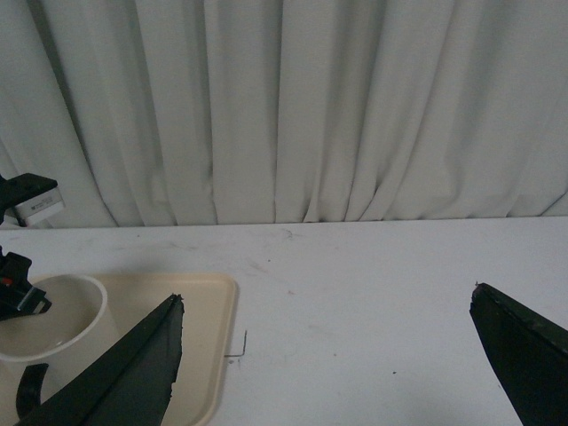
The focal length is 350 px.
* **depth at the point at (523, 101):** 50 cm
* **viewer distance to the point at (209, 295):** 48 cm
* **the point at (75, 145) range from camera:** 52 cm
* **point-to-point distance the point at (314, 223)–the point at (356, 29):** 32 cm
